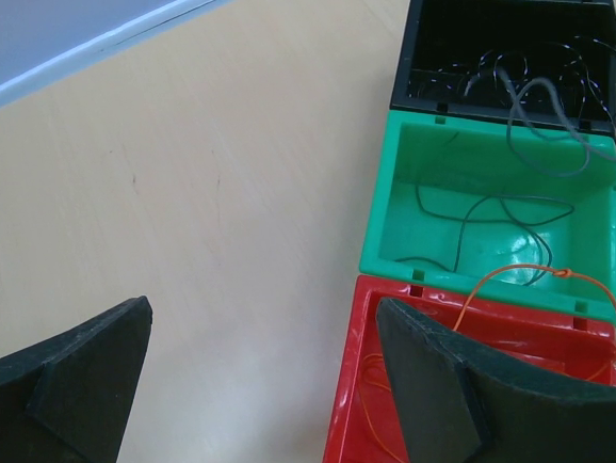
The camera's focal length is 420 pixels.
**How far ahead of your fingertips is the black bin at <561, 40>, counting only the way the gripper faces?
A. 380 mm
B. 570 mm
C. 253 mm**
C

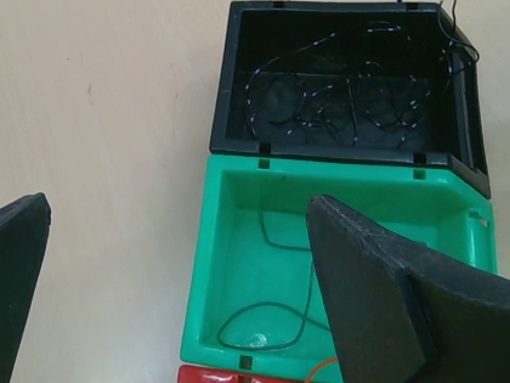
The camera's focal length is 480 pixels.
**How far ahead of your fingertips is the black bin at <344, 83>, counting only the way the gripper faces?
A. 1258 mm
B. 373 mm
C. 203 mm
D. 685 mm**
C

